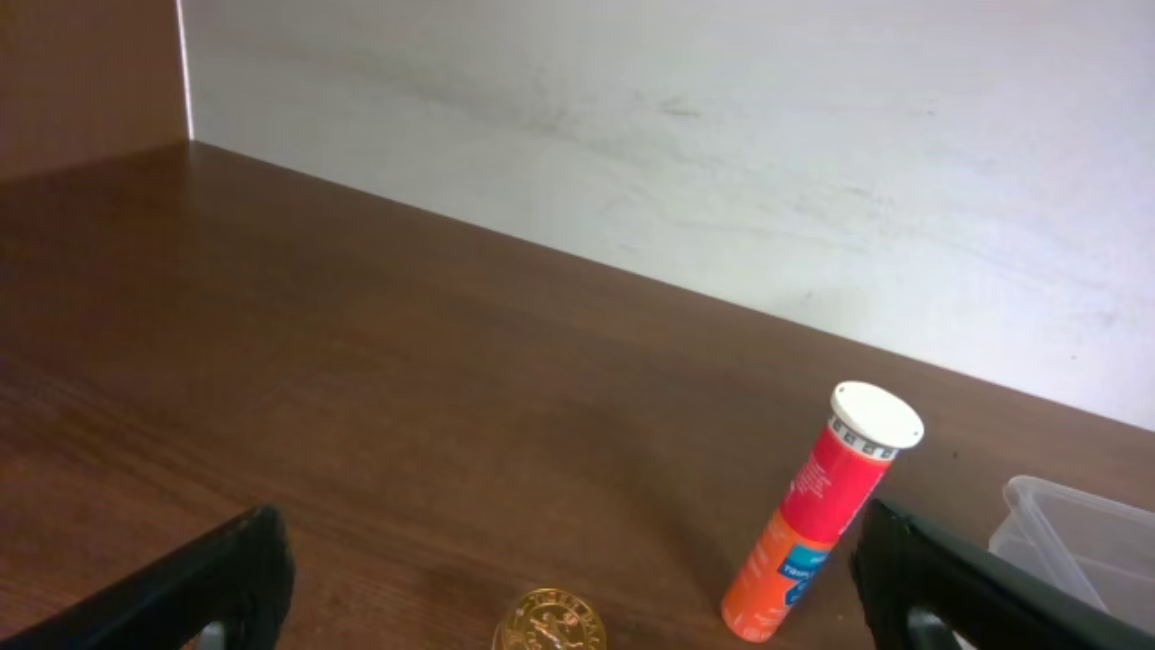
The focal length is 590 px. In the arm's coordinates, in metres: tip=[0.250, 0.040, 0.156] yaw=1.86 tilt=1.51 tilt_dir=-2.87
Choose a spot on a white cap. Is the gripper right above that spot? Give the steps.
White cap: pixel (876, 414)
Spot straight below the gripper: below the picture
Error right in the picture ≈ 0.120 m
Error up in the picture ≈ 0.104 m
Picture right, in the arm's axes = (cos(yaw), sin(yaw)) = (cos(1.86), sin(1.86)) = (-0.285, 0.958)
Picture up, in the arm's axes = (-sin(yaw), cos(yaw)) = (-0.958, -0.285)
Move = error right · picture right + error up · picture up = 0.120 · (-0.285, 0.958) + 0.104 · (-0.958, -0.285) = (-0.134, 0.085) m
Goal = tip + move = (0.250, 0.040) + (-0.134, 0.085) = (0.116, 0.125) m
Distance to move = √((-0.134)² + 0.085²) = 0.159 m
Lined up (within 0.02 m)? 0.159 ≥ 0.02, so no
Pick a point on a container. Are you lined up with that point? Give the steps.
Container: pixel (1076, 526)
Spot straight below the gripper: below the picture
Error right in the picture ≈ 0.263 m
Error up in the picture ≈ 0.126 m
Picture right, in the arm's axes = (cos(yaw), sin(yaw)) = (cos(1.86), sin(1.86)) = (-0.285, 0.958)
Picture up, in the arm's axes = (-sin(yaw), cos(yaw)) = (-0.958, -0.285)
Move = error right · picture right + error up · picture up = 0.263 · (-0.285, 0.958) + 0.126 · (-0.958, -0.285) = (-0.196, 0.216) m
Goal = tip + move = (0.250, 0.040) + (-0.196, 0.216) = (0.054, 0.256) m
Distance to move = √((-0.196)² + 0.216²) = 0.292 m
Lined up (within 0.02 m)? 0.292 ≥ 0.02, so no
